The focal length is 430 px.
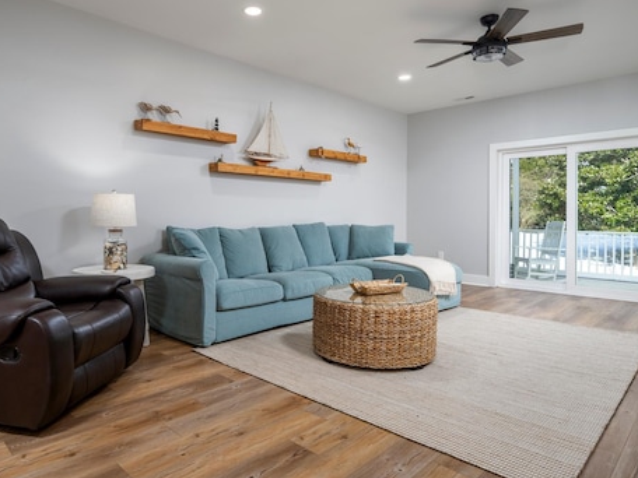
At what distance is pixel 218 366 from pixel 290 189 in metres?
2.81

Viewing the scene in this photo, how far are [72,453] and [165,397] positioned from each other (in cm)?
63

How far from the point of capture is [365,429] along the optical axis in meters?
2.16

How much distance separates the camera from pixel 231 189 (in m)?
4.57

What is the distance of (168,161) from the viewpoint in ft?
13.1

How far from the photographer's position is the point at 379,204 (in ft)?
22.3

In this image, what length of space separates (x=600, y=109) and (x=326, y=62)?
3.50 metres

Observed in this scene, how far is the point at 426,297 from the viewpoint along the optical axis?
3197 millimetres

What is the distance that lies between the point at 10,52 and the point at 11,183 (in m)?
0.97

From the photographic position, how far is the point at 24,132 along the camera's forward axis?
300 centimetres

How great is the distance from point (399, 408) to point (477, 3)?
9.91 ft

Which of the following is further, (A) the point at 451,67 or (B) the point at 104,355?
(A) the point at 451,67

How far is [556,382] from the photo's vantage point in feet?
9.41

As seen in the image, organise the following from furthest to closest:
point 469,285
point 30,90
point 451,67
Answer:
point 469,285 > point 451,67 > point 30,90

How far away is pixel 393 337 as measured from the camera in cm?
286

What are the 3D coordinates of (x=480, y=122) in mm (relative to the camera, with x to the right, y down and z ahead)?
(2331, -1722, 6562)

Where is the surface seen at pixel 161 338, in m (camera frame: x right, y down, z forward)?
(-1.31, 0.82, 3.51)

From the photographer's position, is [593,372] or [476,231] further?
[476,231]

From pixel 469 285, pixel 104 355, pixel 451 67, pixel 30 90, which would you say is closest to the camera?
pixel 104 355

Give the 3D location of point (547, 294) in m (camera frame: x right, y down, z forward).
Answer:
(2.92, 0.70, 6.01)

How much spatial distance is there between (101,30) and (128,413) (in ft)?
9.99

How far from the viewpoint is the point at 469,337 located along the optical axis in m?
3.76

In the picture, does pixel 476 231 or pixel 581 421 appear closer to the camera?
pixel 581 421
